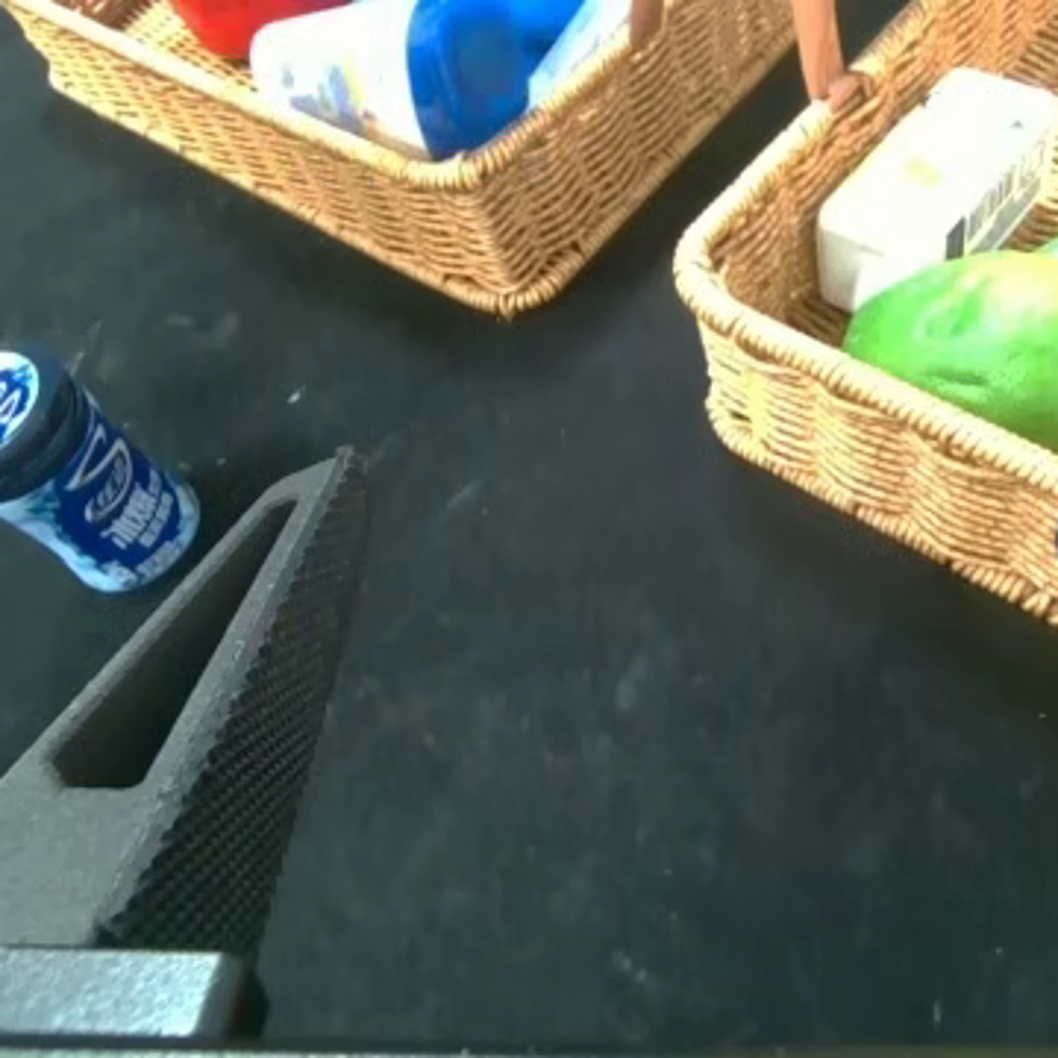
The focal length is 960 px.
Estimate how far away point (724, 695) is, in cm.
27.5
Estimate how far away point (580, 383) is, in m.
0.344
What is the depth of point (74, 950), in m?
0.065
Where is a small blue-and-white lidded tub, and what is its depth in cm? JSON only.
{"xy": [48, 474], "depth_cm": 28.9}
